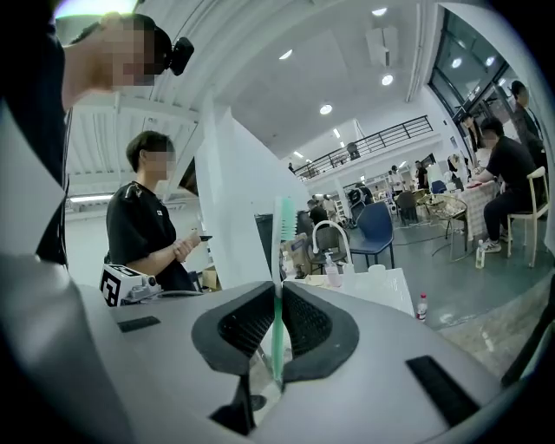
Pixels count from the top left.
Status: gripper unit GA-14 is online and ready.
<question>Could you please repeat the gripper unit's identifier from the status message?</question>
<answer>GA-14</answer>
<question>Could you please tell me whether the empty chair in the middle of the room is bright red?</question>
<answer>No, it's blue.</answer>
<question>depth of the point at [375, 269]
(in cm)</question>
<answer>51.9 centimetres</answer>
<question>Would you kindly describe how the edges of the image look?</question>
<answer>Dark and curved, with fisheye distortion.</answer>
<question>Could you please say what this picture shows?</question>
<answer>A gripper holds a pale green toothbrush in a large, bright indoor space with chairs, tables and several people around.</answer>
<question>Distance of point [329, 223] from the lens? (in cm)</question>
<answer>62.6 centimetres</answer>
